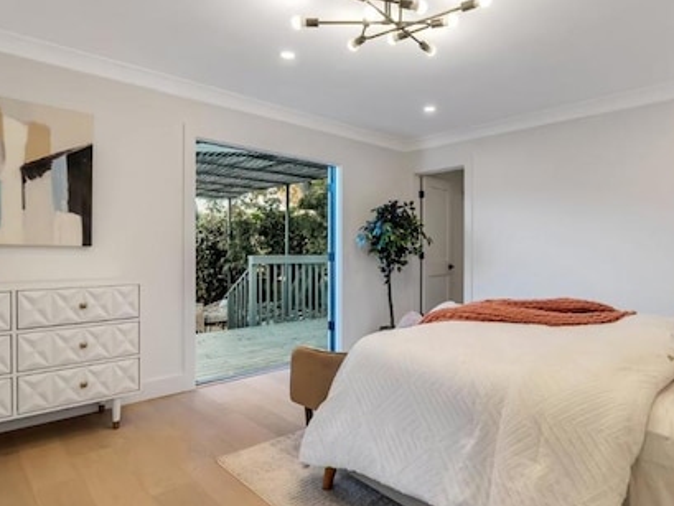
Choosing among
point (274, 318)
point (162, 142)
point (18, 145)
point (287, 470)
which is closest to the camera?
point (287, 470)

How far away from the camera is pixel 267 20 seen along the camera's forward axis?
263 centimetres

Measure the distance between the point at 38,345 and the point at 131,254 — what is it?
37.4 inches

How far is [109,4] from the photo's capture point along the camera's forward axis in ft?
8.30

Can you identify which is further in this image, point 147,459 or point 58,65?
point 58,65

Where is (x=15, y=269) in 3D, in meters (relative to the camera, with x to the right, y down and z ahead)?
(-2.02, 0.11, 2.98)

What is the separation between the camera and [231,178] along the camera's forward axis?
6.79m

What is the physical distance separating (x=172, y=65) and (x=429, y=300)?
388 cm

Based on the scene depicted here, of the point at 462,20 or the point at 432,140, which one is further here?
the point at 432,140

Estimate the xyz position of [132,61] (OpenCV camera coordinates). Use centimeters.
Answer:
(-143, -135, 329)

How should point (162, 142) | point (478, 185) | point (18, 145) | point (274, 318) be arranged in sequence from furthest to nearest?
point (274, 318)
point (478, 185)
point (162, 142)
point (18, 145)

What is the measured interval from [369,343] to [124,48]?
2593 mm

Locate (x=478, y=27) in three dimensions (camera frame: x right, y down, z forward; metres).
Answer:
(0.86, -1.35, 2.59)

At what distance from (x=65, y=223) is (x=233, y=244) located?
4064 millimetres

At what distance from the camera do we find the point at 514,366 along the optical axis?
4.76 feet

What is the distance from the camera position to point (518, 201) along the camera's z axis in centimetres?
434

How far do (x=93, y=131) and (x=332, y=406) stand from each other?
103 inches

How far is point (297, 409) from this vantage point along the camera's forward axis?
3.20 metres

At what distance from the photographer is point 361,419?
183cm

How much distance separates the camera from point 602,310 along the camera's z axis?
8.24ft

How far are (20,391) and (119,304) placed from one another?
0.68m

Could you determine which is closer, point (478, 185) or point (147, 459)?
point (147, 459)

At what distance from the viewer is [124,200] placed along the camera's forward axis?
341cm
